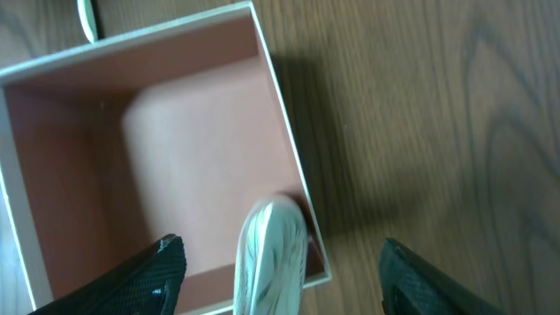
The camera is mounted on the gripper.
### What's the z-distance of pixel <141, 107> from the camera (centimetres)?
It's roughly 27.7 centimetres from the lens.

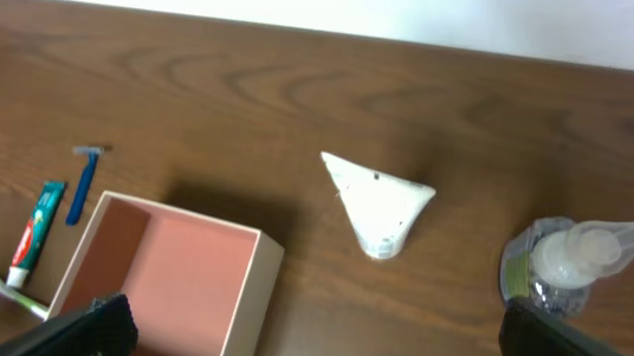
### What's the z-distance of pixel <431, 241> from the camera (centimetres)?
It's roughly 42.5 centimetres from the lens.

